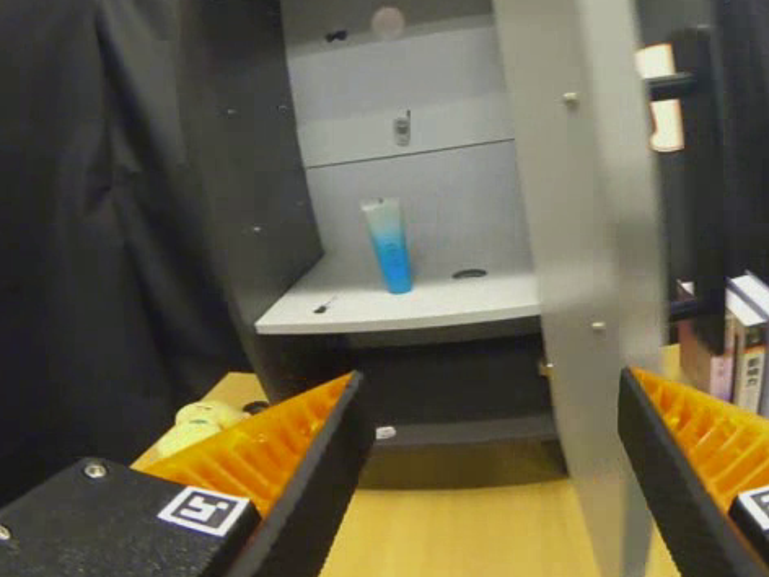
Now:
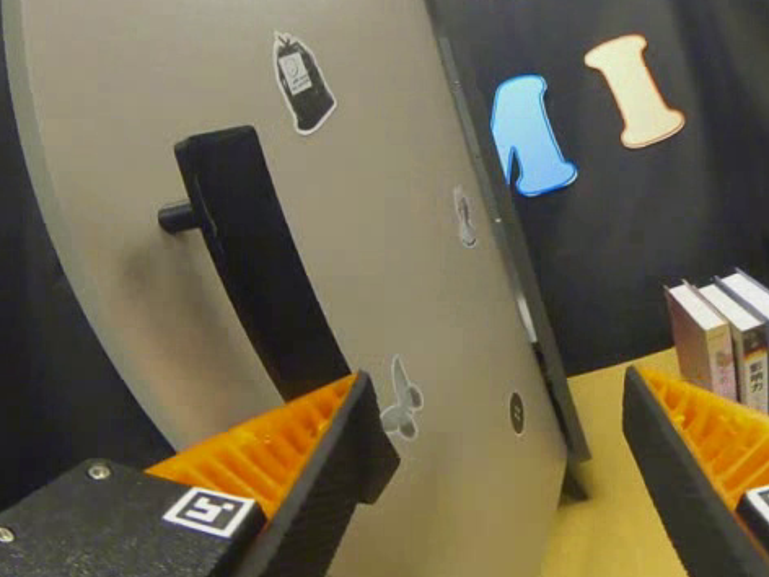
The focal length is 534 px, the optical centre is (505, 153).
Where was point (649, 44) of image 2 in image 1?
[688, 54]
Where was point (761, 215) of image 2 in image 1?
out of view
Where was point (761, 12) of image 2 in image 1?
out of view
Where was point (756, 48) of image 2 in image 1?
out of view
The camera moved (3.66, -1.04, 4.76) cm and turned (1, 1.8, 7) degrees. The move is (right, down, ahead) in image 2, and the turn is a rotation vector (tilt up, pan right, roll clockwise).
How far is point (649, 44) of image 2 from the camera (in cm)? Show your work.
In image 1: (688, 54)
Lens distortion: too large to triangulate
Estimated depth ≈ 118.6 cm
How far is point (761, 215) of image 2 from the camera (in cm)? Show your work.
In image 1: out of view, so can't triangulate
Estimated depth ≈ 112.0 cm
